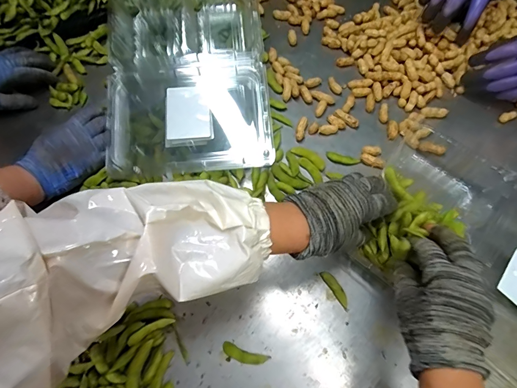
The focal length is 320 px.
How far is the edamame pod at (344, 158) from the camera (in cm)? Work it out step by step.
Edges: (325, 153), (360, 162)
Physical size ~ 5.2 cm
Apparent size = sqrt((360 - 325)**2 + (162 - 153)**2) = 36 px
Distance = focal length * physical size / apparent size = 320 * 5.2 / 36 = 46.2 cm
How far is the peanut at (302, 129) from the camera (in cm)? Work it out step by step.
Edges: (304, 116), (297, 141)
Physical size ~ 4.0 cm
Apparent size = sqrt((304 - 297)**2 + (141 - 116)**2) = 26 px
Distance = focal length * physical size / apparent size = 320 * 4.0 / 26 = 49.2 cm
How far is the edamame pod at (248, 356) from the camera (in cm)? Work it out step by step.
Edges: (222, 343), (268, 360)
Physical size ~ 5.5 cm
Apparent size = sqrt((268 - 222)**2 + (360 - 343)**2) = 49 px
Distance = focal length * physical size / apparent size = 320 * 5.5 / 49 = 35.9 cm
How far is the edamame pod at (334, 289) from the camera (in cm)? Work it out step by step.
Edges: (320, 272), (347, 309)
Physical size ~ 5.7 cm
Apparent size = sqrt((347 - 320)**2 + (309 - 272)**2) = 46 px
Distance = focal length * physical size / apparent size = 320 * 5.7 / 46 = 39.7 cm
